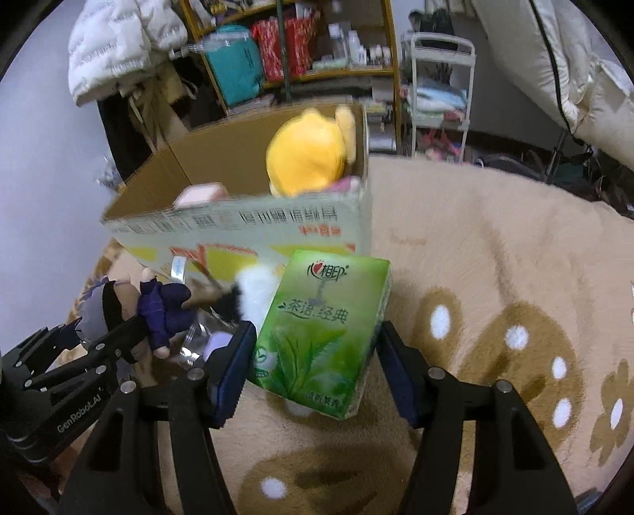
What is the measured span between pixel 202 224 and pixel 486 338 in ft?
0.791

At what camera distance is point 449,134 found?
0.877 m

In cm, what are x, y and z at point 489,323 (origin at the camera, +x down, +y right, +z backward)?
(5.3, 15.3, -17.2)

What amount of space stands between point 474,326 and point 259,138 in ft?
0.934

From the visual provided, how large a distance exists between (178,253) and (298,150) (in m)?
0.142

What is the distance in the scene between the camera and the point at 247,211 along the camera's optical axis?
0.136 m

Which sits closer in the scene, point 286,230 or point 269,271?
point 286,230

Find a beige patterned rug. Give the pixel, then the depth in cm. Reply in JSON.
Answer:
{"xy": [495, 277], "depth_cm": 19.1}

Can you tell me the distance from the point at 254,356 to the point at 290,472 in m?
0.127

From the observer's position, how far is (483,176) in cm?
27.4

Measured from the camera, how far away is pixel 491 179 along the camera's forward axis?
0.880 feet

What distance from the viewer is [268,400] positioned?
176 millimetres

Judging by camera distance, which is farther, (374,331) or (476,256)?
(476,256)

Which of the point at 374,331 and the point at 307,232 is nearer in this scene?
the point at 374,331

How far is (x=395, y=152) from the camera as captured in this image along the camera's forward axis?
0.894 m

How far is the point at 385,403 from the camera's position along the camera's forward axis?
0.159 metres

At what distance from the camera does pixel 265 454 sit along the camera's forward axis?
15.0cm

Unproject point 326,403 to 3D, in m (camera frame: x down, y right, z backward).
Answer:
(0.058, 0.004, -0.089)

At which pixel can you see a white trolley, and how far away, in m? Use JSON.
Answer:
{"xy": [440, 91], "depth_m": 0.579}

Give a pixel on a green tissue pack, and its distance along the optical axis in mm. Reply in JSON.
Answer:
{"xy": [321, 337], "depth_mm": 100}
